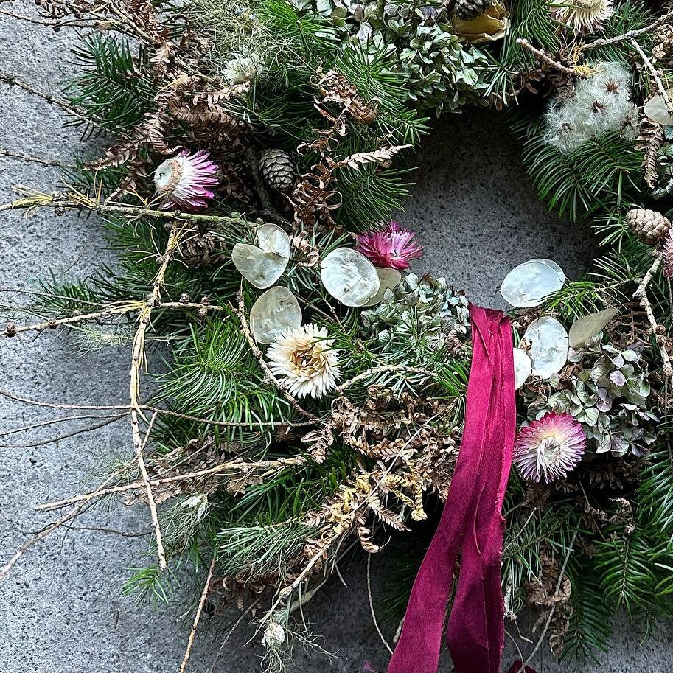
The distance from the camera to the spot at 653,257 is 72.6 cm.
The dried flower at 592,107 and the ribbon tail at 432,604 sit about 29.7 cm from each other.
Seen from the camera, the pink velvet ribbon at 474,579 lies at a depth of 71.3 cm.
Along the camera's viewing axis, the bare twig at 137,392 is 64.2 cm out.
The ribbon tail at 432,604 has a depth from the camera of 72.7 cm.
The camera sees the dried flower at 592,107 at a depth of 72.1 cm.
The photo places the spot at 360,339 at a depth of 73.0 cm.
